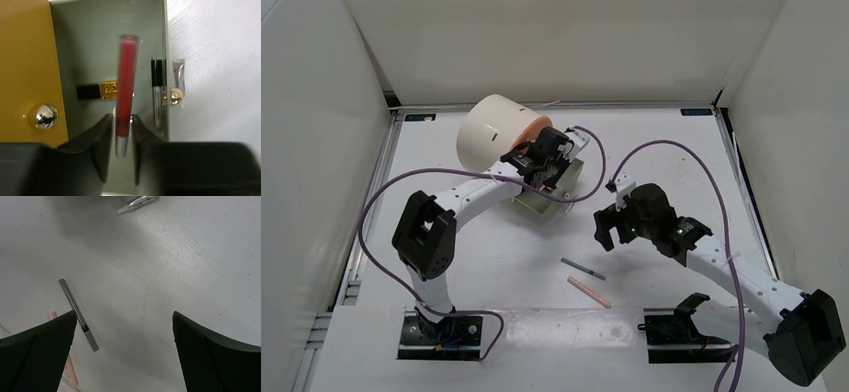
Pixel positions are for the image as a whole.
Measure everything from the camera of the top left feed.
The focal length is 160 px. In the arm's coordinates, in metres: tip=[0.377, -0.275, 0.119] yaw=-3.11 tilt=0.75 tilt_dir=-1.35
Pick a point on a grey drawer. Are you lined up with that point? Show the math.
Grey drawer: pixel (82, 49)
Where the gripper would land if lowered vertically: (121, 117)
Offset right in the image: about -0.069 m
Offset up in the image: about 0.074 m
Image right, in the arm's axes = (cos(yaw), sin(yaw)) = (cos(-3.11), sin(-3.11)) = (-1.000, -0.032)
Image up, in the arm's axes = (-sin(yaw), cos(yaw)) = (0.032, -1.000)
Move = offset right * image right + offset up * image up = -0.069 * (-1.000, -0.032) + 0.074 * (0.032, -1.000) = (0.071, -0.072) m
Goal = tip + move = (0.377, -0.275) + (0.071, -0.072) = (0.448, -0.347) m
Length of the move = sqrt(0.071^2 + (-0.072)^2) = 0.101 m
Lined up (within 0.02 m)? 0.101 >= 0.02, so no
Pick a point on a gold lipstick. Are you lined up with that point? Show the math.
Gold lipstick: pixel (98, 91)
Where the gripper would land if lowered vertically: (121, 117)
Offset right in the image: about -0.046 m
Offset up in the image: about 0.017 m
Image right, in the arm's axes = (cos(yaw), sin(yaw)) = (cos(-3.11), sin(-3.11)) = (-1.000, -0.032)
Image up, in the arm's axes = (-sin(yaw), cos(yaw)) = (0.032, -1.000)
Move = offset right * image right + offset up * image up = -0.046 * (-1.000, -0.032) + 0.017 * (0.032, -1.000) = (0.047, -0.016) m
Goal = tip + move = (0.377, -0.275) + (0.047, -0.016) = (0.424, -0.291) m
Length of the move = sqrt(0.047^2 + (-0.016)^2) = 0.050 m
Lined up (within 0.02 m)? 0.050 >= 0.02, so no
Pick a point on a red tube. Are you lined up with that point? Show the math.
Red tube: pixel (125, 81)
Where the gripper would land if lowered vertically: (121, 117)
Offset right in the image: about 0.008 m
Offset up in the image: about 0.034 m
Image right, in the arm's axes = (cos(yaw), sin(yaw)) = (cos(-3.11), sin(-3.11)) = (-1.000, -0.032)
Image up, in the arm's axes = (-sin(yaw), cos(yaw)) = (0.032, -1.000)
Move = offset right * image right + offset up * image up = 0.008 * (-1.000, -0.032) + 0.034 * (0.032, -1.000) = (-0.007, -0.034) m
Goal = tip + move = (0.377, -0.275) + (-0.007, -0.034) = (0.370, -0.309) m
Length of the move = sqrt((-0.007)^2 + (-0.034)^2) = 0.035 m
Lined up (within 0.02 m)? 0.035 >= 0.02, so no
